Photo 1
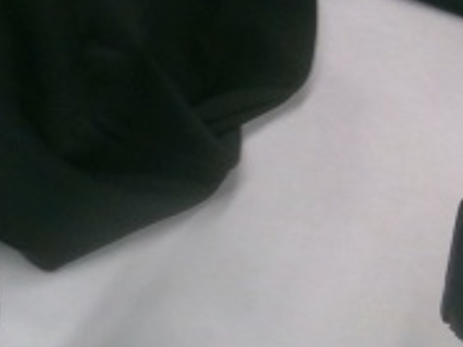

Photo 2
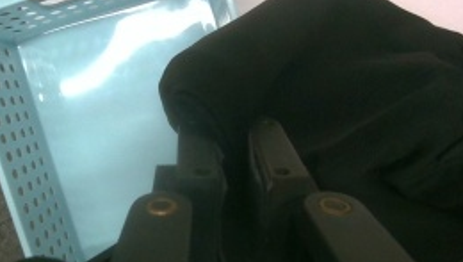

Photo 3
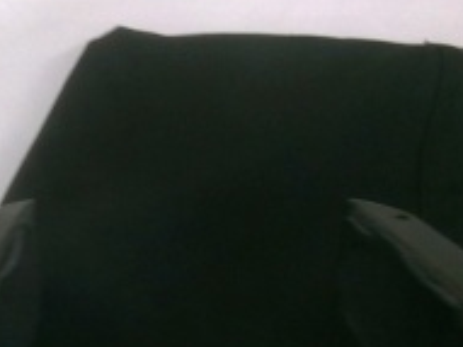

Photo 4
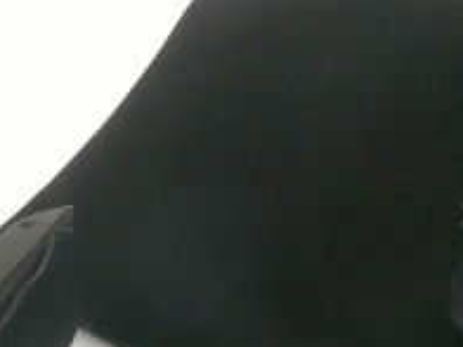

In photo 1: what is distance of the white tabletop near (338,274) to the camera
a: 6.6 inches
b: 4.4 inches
a
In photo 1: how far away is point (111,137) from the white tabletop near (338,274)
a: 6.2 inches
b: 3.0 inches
b
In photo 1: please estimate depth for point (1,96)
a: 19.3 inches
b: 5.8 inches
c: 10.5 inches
b
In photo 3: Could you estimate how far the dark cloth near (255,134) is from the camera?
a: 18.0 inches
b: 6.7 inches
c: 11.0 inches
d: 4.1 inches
b
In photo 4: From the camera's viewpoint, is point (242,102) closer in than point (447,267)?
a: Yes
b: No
b
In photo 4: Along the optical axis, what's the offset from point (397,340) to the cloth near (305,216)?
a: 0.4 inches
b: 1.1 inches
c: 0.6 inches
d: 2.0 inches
b
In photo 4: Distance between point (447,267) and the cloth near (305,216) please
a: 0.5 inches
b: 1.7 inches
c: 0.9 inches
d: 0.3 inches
b
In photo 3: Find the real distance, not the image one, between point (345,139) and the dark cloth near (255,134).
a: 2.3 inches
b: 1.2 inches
b
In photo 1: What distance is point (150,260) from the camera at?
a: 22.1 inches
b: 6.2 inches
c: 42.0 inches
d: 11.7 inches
b
